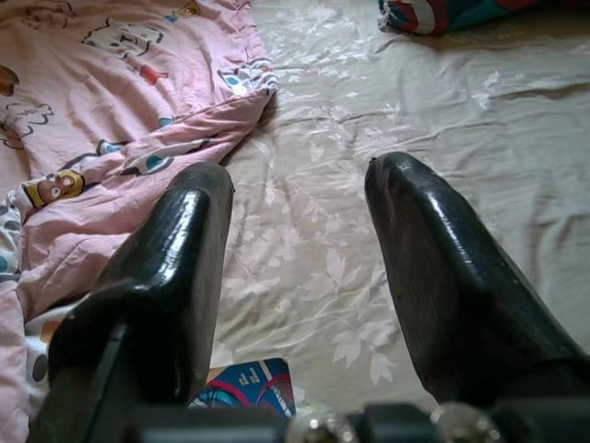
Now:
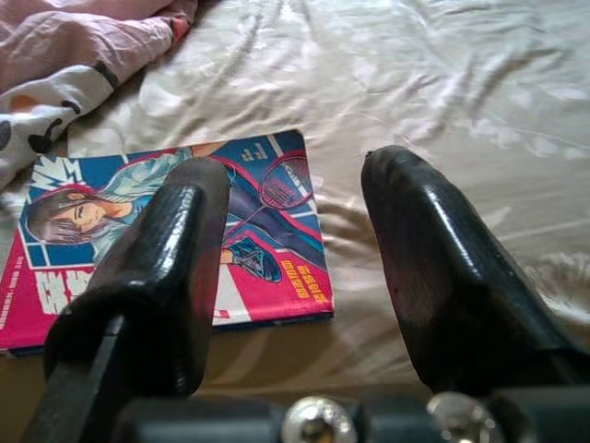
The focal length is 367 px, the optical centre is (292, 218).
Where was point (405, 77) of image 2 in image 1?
[369, 272]
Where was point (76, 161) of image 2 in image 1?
hidden
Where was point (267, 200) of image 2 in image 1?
hidden
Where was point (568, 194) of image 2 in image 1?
hidden
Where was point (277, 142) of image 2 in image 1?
[267, 368]
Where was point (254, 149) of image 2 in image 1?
[248, 374]
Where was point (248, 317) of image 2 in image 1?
out of view
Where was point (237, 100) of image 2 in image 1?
[231, 302]
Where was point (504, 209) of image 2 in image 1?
hidden
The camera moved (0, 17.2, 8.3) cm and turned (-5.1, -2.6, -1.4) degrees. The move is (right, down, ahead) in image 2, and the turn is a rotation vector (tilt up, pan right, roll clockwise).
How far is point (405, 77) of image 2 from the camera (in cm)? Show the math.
Match in image 1: (369, 272)
Lens distortion: small
Corrected for the turn = (369, 272) rotated by (5.1, 2.6, 1.4) degrees = (385, 241)
Disparity in y = 241 - 77 = 164 px
Pixels from centre = 241 - 218 = 23 px
Depth = (focal length * move down - pixels from centre * move ahead) / disparity = (367 * 17.2 - 23 * 8.3) / 164 = (6312.4 - 190.9) / 164 = 6121.5 / 164 = 37.3 cm
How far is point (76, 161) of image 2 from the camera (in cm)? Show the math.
Match in image 1: hidden, so can't triangulate
Estimated depth ≈ 28.4 cm
